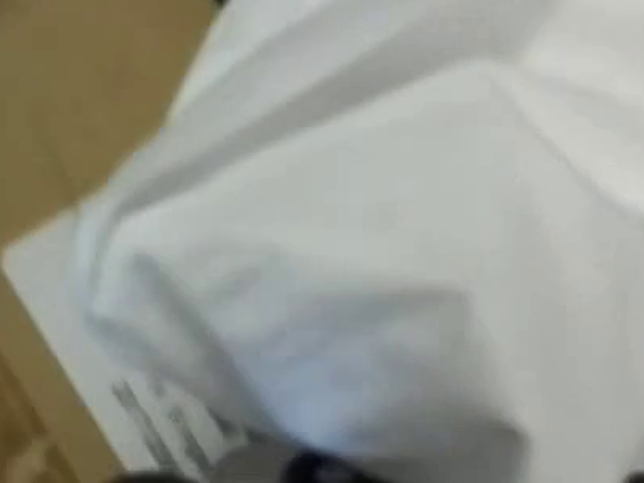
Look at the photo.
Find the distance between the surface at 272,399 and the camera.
12.9 cm.

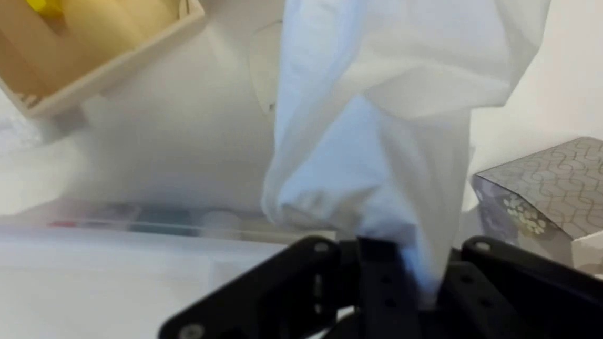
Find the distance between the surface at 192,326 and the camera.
8.6 cm.

